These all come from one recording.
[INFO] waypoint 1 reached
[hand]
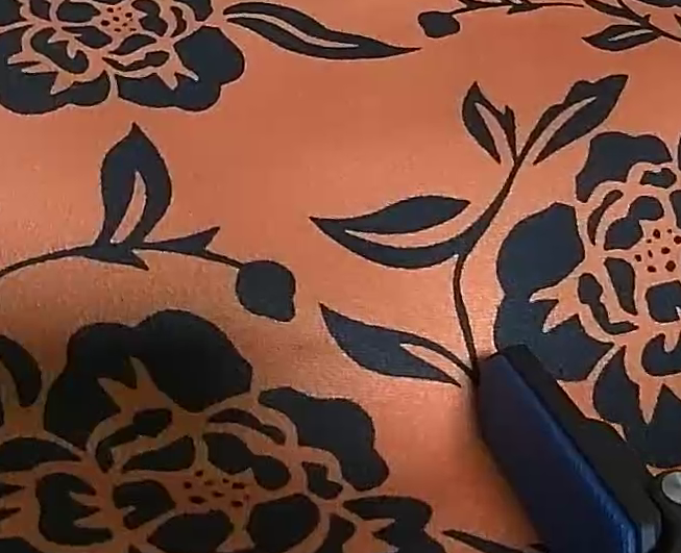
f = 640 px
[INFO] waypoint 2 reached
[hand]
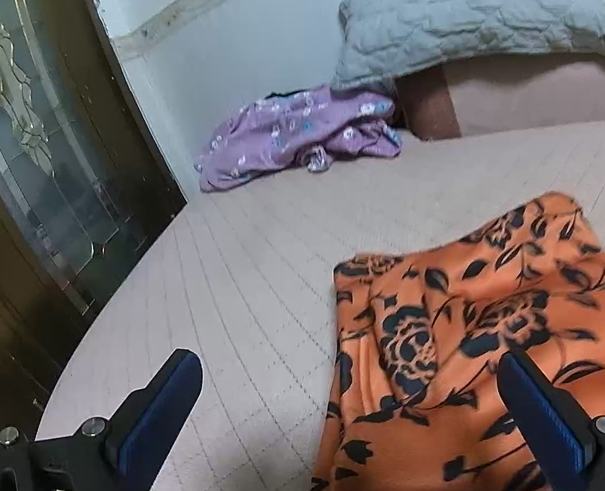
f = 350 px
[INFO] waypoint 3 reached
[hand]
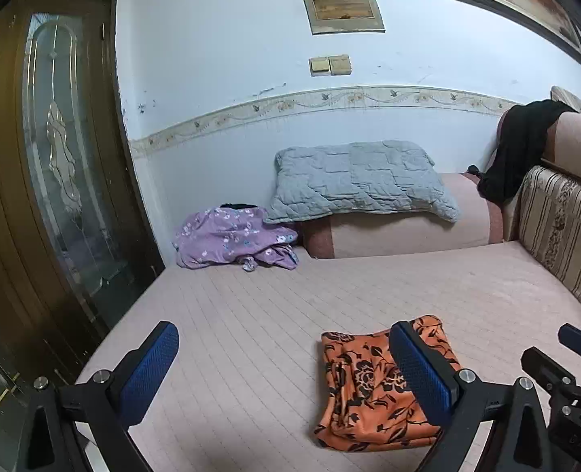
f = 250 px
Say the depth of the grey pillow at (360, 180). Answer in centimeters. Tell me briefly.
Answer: That's 75.1cm.
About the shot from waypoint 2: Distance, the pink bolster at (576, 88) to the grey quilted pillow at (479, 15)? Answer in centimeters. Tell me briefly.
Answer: That's roughly 25.0cm.
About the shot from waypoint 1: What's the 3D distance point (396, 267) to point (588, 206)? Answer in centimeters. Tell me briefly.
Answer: The distance is about 4.5cm.
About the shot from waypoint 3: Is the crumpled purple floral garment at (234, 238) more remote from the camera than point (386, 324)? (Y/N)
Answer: Y
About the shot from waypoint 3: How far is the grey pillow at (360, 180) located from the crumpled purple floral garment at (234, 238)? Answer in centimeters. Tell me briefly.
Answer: Best guess: 45.8cm.
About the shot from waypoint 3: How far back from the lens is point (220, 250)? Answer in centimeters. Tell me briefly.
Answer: 83.9cm from the camera.
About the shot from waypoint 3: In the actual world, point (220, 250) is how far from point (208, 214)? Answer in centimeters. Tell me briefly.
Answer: Straight line: 31.1cm.
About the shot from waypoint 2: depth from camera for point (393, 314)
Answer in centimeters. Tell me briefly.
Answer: Roughly 22.4cm.
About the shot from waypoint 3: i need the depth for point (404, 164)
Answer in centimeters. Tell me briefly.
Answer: Around 77.2cm.
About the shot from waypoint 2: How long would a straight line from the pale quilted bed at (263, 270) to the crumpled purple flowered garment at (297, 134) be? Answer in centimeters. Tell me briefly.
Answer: Roughly 32.4cm.
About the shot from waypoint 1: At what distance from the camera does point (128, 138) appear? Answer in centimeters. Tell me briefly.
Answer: About 13.3cm.
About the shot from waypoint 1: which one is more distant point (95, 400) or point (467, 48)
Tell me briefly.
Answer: Farther: point (467, 48)
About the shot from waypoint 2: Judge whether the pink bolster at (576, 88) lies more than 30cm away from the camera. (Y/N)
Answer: Y
